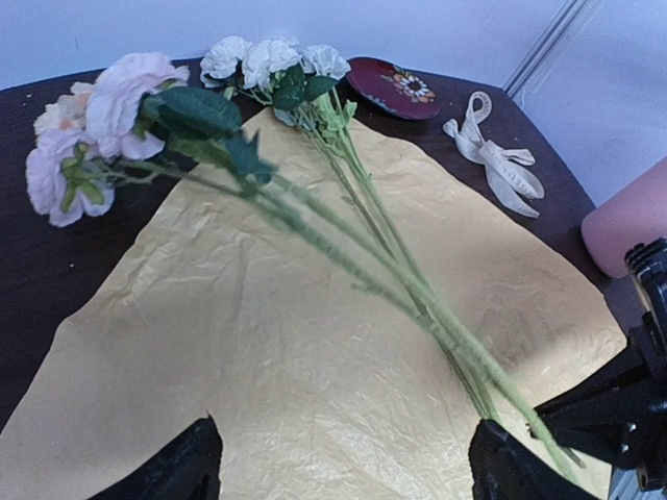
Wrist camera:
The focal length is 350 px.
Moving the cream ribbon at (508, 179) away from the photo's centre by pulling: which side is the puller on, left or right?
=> right
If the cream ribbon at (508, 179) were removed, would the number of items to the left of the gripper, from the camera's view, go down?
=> no
